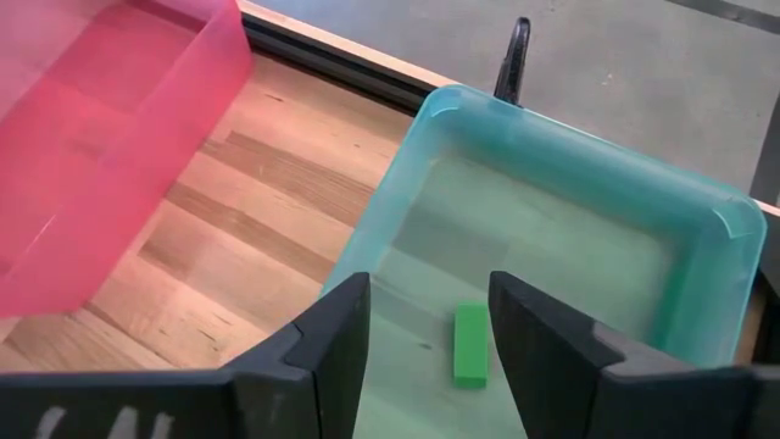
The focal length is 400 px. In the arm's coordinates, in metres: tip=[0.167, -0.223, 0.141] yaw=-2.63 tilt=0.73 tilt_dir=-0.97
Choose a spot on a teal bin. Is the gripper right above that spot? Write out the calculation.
Teal bin: pixel (683, 220)
Where the gripper would land: (434, 337)
Gap right in the image ≈ 0.157 m
Gap up in the image ≈ 0.067 m
Image right, in the arm's axes = (cos(yaw), sin(yaw)) = (cos(-2.63), sin(-2.63)) = (-0.872, -0.490)
Image up, in the arm's axes = (-sin(yaw), cos(yaw)) = (0.490, -0.872)
Move = gap right × image right + gap up × image up = 0.157 × (-0.872, -0.490) + 0.067 × (0.490, -0.872) = (-0.104, -0.135) m
Target = tip + move = (0.167, -0.223) + (-0.104, -0.135) = (0.063, -0.358) m
Length of the move = √((-0.104)² + (-0.135)²) = 0.170 m
Lined up (within 0.02 m)? 0.170 ≥ 0.02, so no
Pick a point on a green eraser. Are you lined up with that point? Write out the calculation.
Green eraser: pixel (469, 345)
Where the gripper would land: (434, 337)
Gap right in the image ≈ 0.021 m
Gap up in the image ≈ -0.005 m
Image right, in the arm's axes = (cos(yaw), sin(yaw)) = (cos(-2.63), sin(-2.63)) = (-0.872, -0.490)
Image up, in the arm's axes = (-sin(yaw), cos(yaw)) = (0.490, -0.872)
Move = gap right × image right + gap up × image up = 0.021 × (-0.872, -0.490) + (-0.005) × (0.490, -0.872) = (-0.021, -0.006) m
Target = tip + move = (0.167, -0.223) + (-0.021, -0.006) = (0.146, -0.229) m
Length of the move = √((-0.021)² + (-0.006)²) = 0.022 m
Lined up (within 0.02 m)? 0.022 ≥ 0.02, so no
